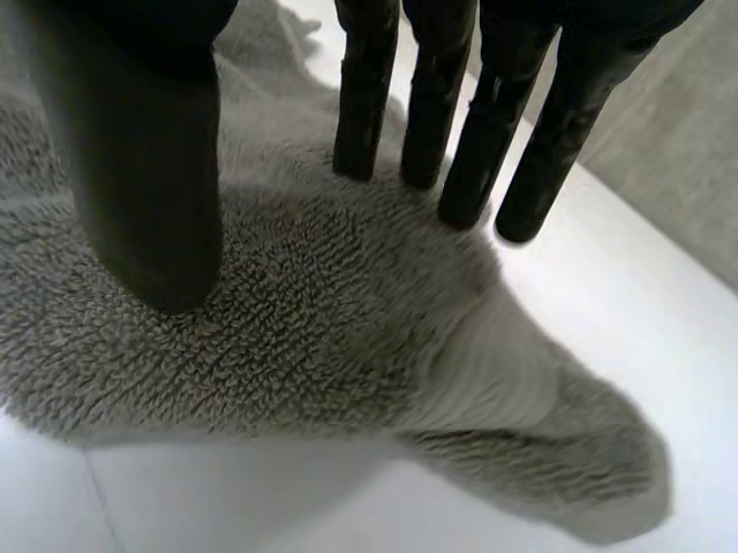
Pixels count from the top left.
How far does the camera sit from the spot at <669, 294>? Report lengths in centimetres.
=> Roughly 39.0 cm.
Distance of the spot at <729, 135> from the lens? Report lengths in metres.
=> Roughly 0.433 m.
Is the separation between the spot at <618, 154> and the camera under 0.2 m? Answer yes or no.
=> No.
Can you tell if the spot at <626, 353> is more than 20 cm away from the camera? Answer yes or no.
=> Yes.
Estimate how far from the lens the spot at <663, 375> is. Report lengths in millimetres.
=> Roughly 319 mm.
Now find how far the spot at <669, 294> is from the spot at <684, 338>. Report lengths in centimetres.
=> Roughly 5.0 cm.
